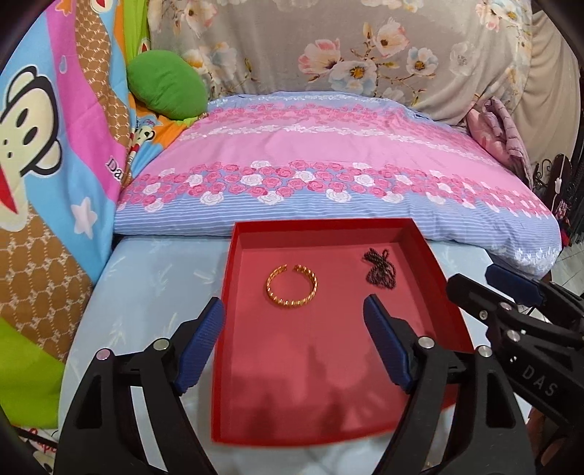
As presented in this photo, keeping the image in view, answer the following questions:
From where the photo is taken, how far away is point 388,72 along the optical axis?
73.7 centimetres

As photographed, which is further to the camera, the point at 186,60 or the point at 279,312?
the point at 186,60

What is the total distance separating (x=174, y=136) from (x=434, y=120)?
111.0 centimetres

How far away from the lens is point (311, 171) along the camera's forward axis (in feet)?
1.29

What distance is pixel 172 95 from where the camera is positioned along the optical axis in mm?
525

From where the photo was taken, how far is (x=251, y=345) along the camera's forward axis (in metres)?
0.21

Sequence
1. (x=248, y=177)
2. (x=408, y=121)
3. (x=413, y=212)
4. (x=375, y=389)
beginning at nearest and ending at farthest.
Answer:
(x=375, y=389)
(x=413, y=212)
(x=248, y=177)
(x=408, y=121)

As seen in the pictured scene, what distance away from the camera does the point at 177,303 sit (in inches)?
9.57

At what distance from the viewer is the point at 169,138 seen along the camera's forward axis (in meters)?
0.50

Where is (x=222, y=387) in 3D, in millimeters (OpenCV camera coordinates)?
(-61, 131, 157)

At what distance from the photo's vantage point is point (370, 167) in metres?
0.41

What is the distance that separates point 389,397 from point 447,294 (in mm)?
133

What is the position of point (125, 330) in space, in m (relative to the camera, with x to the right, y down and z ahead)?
(-0.209, 0.117, 0.206)

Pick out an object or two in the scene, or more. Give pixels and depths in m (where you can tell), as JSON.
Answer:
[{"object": "gold open bangle", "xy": [292, 286]}, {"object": "shallow red tray", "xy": [434, 263], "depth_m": 0.228}, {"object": "bunched dark bead bracelet", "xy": [380, 270]}, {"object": "cartoon-print blanket", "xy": [44, 146]}, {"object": "green cushion", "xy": [166, 88], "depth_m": 0.499}]

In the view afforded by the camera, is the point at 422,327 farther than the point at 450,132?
No

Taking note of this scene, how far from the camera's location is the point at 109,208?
29.0cm

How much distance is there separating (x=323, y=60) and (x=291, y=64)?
0.444ft

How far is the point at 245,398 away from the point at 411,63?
1204mm
